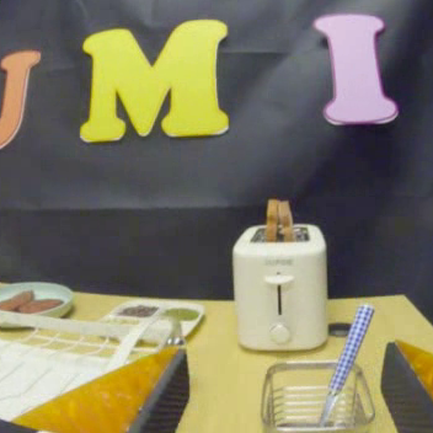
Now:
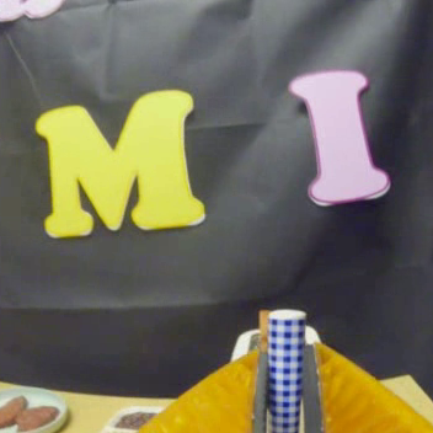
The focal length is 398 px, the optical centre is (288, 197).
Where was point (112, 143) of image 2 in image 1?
[151, 60]
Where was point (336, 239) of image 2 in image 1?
[346, 158]
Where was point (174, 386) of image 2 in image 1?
[179, 288]
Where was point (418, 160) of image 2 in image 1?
[427, 97]
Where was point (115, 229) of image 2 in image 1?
[144, 135]
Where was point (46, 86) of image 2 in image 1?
[95, 13]
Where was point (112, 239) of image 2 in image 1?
[141, 144]
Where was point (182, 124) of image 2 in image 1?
[216, 48]
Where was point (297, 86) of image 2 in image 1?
[320, 24]
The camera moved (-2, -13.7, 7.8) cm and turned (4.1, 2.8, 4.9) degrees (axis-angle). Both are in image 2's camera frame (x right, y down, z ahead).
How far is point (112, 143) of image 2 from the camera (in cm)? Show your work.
Same point in image 1: (151, 60)
Lens distortion: too large to triangulate
Depth by eye ≈ 75.0 cm
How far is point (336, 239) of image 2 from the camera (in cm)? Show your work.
Same point in image 1: (346, 158)
Lens distortion: too large to triangulate
Depth by eye ≈ 79.0 cm
